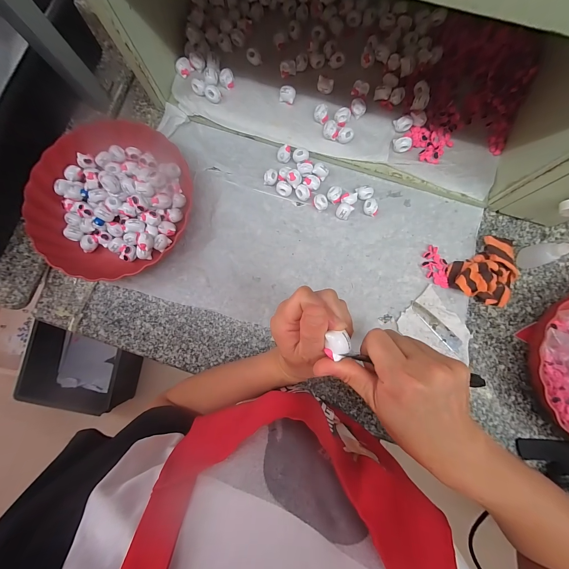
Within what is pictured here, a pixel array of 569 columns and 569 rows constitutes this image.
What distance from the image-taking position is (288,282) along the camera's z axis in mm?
400

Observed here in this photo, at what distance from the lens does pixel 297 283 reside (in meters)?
0.40

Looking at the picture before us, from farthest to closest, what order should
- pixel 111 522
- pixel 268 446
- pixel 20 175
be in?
1. pixel 20 175
2. pixel 268 446
3. pixel 111 522

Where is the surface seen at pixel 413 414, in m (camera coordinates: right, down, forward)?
(0.088, 0.089, 0.172)

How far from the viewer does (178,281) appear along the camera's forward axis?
0.40 metres

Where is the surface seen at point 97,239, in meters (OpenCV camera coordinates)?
(-0.296, -0.072, 0.397)

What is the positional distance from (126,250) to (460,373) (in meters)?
0.44

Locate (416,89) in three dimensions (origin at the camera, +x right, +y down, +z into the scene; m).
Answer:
(0.214, -0.316, 0.406)

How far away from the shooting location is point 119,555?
0.13m

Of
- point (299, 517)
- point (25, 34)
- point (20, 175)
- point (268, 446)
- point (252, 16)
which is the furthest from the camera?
point (252, 16)

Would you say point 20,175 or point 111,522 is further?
point 20,175

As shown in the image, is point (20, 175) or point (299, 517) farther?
point (20, 175)

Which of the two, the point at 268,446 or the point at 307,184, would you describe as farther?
the point at 307,184

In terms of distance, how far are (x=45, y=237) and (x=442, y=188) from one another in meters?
0.62

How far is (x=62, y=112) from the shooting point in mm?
420

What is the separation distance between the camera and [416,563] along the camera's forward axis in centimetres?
16.1

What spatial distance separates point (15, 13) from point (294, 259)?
448mm

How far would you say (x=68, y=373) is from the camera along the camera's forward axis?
3.742ft

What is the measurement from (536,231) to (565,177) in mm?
123

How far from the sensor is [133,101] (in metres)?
0.45

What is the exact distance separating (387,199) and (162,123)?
0.40 m

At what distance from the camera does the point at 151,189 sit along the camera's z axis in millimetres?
393

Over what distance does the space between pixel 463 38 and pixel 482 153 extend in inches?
7.61
